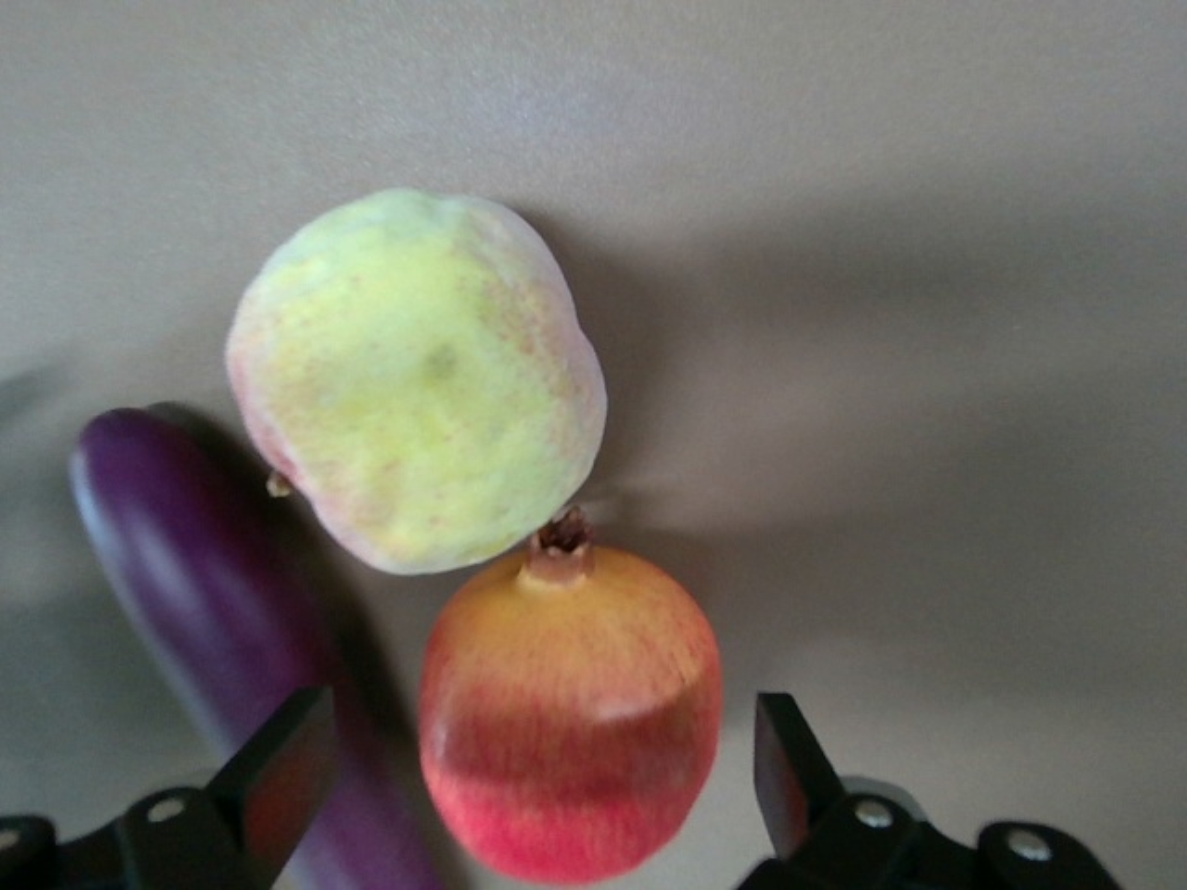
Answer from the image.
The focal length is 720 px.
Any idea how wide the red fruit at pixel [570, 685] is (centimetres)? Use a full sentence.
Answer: The width of the red fruit at pixel [570, 685] is 7.4 centimetres.
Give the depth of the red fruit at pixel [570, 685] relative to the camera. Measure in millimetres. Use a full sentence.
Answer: From the lens, the red fruit at pixel [570, 685] is about 150 millimetres away.
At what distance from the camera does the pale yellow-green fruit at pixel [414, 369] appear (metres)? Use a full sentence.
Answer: The pale yellow-green fruit at pixel [414, 369] sits 0.126 metres from the camera.
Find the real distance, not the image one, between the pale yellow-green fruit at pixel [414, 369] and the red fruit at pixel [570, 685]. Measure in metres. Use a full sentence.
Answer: The distance from the pale yellow-green fruit at pixel [414, 369] to the red fruit at pixel [570, 685] is 0.073 metres.
